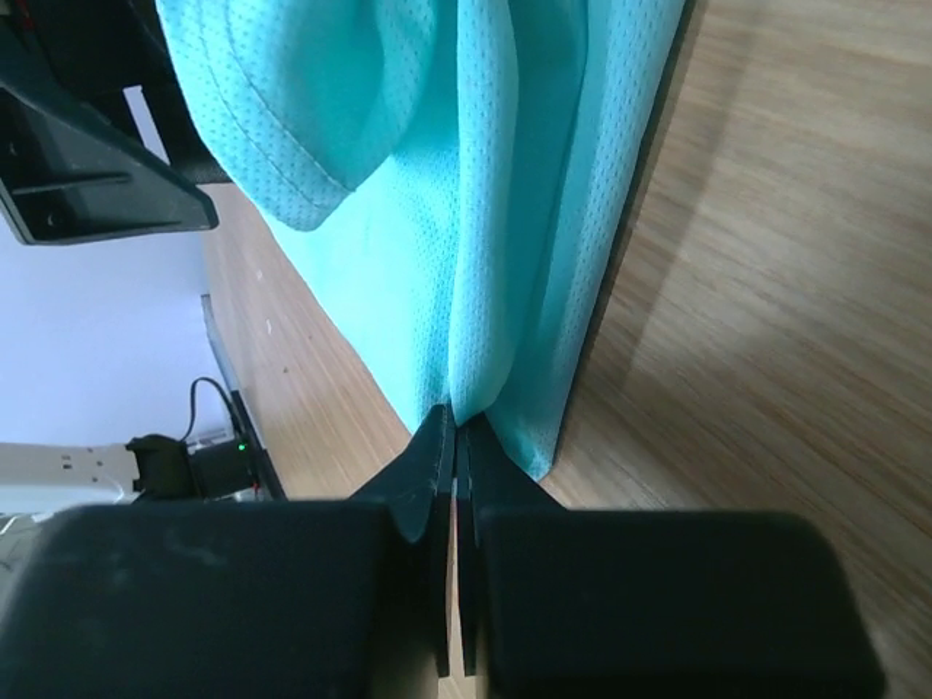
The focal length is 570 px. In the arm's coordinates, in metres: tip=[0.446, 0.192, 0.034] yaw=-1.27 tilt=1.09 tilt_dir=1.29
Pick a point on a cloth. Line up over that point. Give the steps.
Cloth: at (431, 153)
Where the gripper would land: (518, 400)
Error right in the picture ≈ 0.000 m
Error up in the picture ≈ 0.065 m
Picture right, in the arm's axes = (cos(yaw), sin(yaw)) = (cos(-1.27), sin(-1.27)) = (0.296, -0.955)
Picture up, in the arm's axes = (-sin(yaw), cos(yaw)) = (0.955, 0.296)
Move = error right * picture right + error up * picture up = 0.000 * (0.296, -0.955) + 0.065 * (0.955, 0.296) = (0.062, 0.019) m
New position = tip + move = (0.446, 0.192) + (0.062, 0.019) = (0.508, 0.211) m
Length of the move = sqrt(0.062^2 + 0.019^2) = 0.065 m
Lined up to begin with (within 0.02 m)? 0.065 >= 0.02, so no
